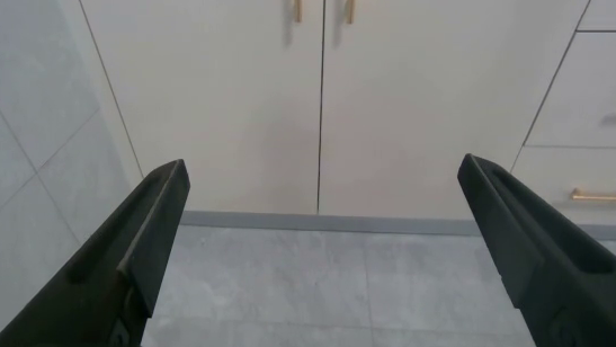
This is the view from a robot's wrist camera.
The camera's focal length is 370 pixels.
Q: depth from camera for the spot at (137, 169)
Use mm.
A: Around 789 millimetres
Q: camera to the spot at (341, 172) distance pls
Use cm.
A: Around 77.9 centimetres
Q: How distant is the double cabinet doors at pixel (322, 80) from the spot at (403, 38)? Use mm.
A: Around 148 millimetres
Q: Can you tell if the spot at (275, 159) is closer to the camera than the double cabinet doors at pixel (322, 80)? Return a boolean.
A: False
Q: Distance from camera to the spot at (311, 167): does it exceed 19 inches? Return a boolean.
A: True
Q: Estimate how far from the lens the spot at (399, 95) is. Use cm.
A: Around 65.6 centimetres
